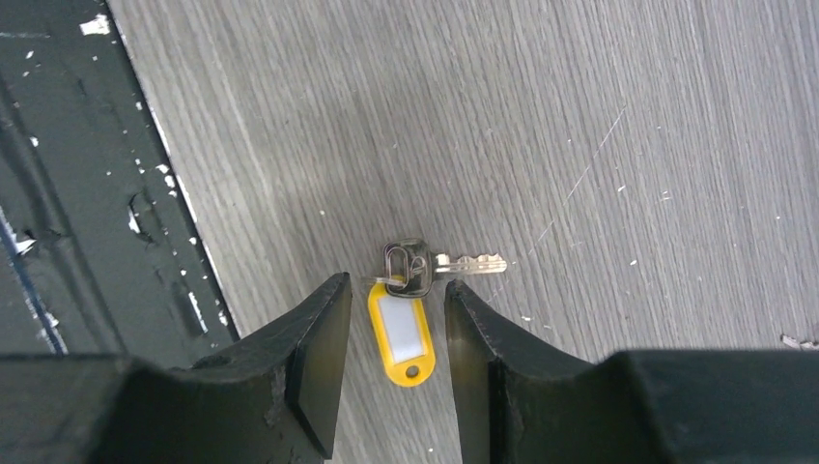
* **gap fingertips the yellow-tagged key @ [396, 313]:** 2.8cm
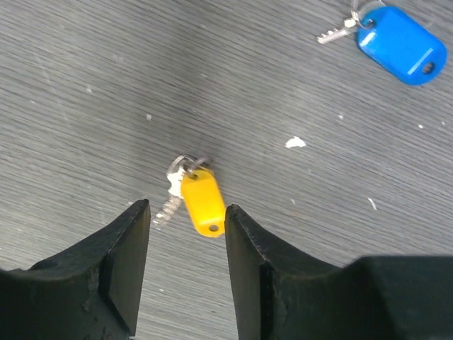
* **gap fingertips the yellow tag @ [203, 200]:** 2.9cm
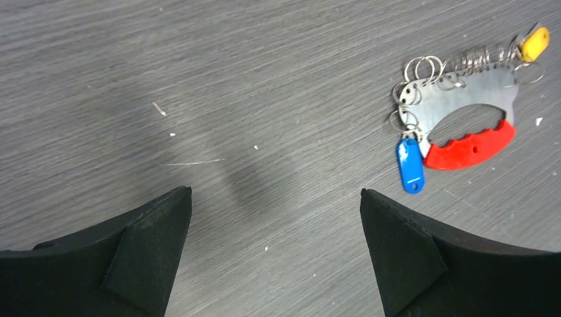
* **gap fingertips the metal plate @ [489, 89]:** 25.5cm
